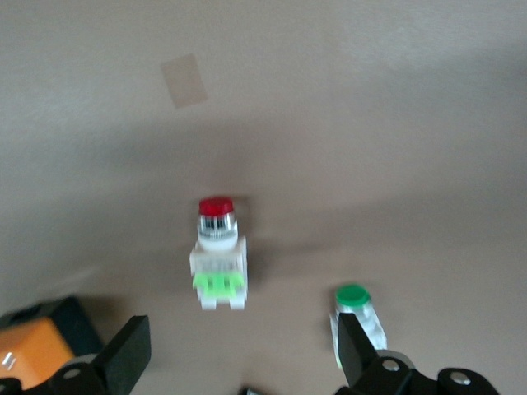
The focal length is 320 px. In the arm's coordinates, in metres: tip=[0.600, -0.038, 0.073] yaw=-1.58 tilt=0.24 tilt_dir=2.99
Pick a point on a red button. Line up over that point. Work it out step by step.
Red button: at (219, 256)
Where the gripper would land: (255, 249)
Error right in the picture ≈ -0.023 m
Error up in the picture ≈ 0.008 m (measured in the arm's xy plane; from this camera angle, the point appears below the landing spot)
Picture right, in the arm's axes = (cos(yaw), sin(yaw)) = (cos(-1.58), sin(-1.58)) = (-0.009, -1.000)
Picture up, in the arm's axes = (-sin(yaw), cos(yaw)) = (1.000, -0.009)
Move = error right × picture right + error up × picture up = -0.023 × (-0.009, -1.000) + 0.008 × (1.000, -0.009) = (0.008, 0.023) m
Goal = tip + move = (0.600, -0.038) + (0.008, 0.023) = (0.608, -0.015) m
Distance to move = √(0.008² + 0.023²) = 0.024 m
Lined up already (within 0.02 m)? 0.024 ≥ 0.02, so no
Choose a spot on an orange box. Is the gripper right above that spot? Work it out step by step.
Orange box: at (32, 349)
Where the gripper would land: (255, 249)
Error right in the picture ≈ -0.149 m
Error up in the picture ≈ -0.048 m
Picture right, in the arm's axes = (cos(yaw), sin(yaw)) = (cos(-1.58), sin(-1.58)) = (-0.009, -1.000)
Picture up, in the arm's axes = (-sin(yaw), cos(yaw)) = (1.000, -0.009)
Move = error right × picture right + error up × picture up = -0.149 × (-0.009, -1.000) + (-0.048) × (1.000, -0.009) = (-0.047, 0.149) m
Goal = tip + move = (0.600, -0.038) + (-0.047, 0.149) = (0.553, 0.111) m
Distance to move = √((-0.047)² + 0.149²) = 0.156 m
Lined up (within 0.02 m)? 0.156 ≥ 0.02, so no
